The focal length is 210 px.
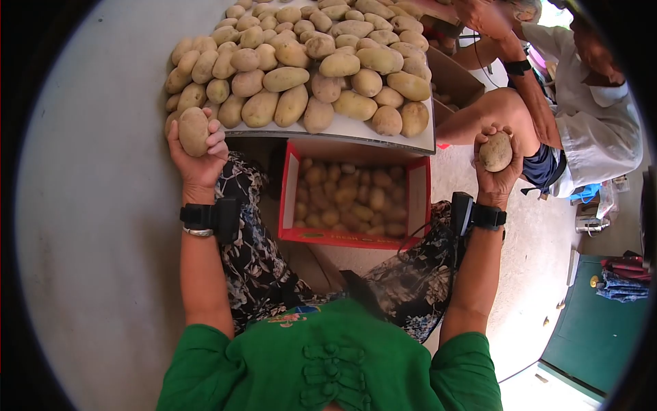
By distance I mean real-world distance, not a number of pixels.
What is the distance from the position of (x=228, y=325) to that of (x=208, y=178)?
0.219 meters

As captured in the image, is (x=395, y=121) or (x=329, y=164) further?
(x=329, y=164)

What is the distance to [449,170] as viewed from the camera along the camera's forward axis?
0.789m

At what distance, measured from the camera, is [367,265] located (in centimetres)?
75.8

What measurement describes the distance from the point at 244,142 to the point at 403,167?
556 mm

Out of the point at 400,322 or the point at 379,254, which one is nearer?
the point at 400,322

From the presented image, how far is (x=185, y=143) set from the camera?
0.207 meters

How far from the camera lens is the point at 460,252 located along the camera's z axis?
0.323 metres

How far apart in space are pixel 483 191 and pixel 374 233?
392 mm

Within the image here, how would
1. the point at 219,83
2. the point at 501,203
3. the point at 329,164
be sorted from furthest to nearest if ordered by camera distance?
the point at 329,164 → the point at 219,83 → the point at 501,203

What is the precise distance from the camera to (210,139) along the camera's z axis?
22.1 centimetres

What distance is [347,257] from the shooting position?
757 mm

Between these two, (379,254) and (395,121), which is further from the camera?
(379,254)

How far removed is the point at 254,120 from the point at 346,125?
6.65 inches

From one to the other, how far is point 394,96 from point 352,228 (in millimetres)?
402

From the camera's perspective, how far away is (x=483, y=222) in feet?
0.893

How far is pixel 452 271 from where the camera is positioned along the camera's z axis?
1.044 ft

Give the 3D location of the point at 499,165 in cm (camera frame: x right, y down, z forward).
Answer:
(23.3, -7.7, 22.6)

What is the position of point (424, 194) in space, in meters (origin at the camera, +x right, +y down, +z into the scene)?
(0.244, -0.068, 0.540)

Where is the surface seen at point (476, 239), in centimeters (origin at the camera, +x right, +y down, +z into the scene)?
(22.5, 3.2, 28.1)

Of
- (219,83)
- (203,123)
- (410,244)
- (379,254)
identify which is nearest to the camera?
(203,123)

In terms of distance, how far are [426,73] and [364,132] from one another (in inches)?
8.01

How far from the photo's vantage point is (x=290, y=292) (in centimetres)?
37.7
